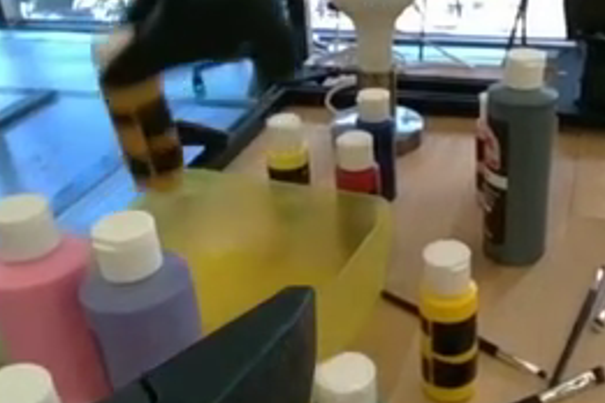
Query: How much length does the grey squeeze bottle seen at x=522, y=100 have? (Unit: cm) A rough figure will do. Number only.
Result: 16
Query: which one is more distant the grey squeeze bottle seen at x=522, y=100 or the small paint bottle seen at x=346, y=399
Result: grey squeeze bottle
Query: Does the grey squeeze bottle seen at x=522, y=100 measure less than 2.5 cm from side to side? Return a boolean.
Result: False
